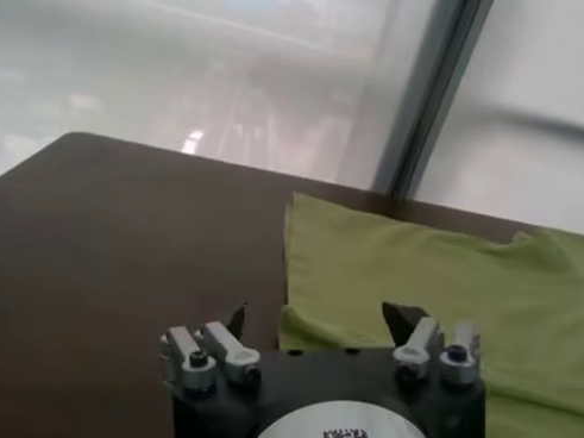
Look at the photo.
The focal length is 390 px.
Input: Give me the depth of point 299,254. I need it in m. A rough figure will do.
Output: around 0.39 meters
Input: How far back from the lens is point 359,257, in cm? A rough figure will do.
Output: around 41 centimeters
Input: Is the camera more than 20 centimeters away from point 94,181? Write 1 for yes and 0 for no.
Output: 1
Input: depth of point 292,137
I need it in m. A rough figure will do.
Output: around 0.67 meters
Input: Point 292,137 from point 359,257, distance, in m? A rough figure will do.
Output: around 0.32 meters
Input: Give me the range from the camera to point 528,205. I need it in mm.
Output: around 801 millimeters
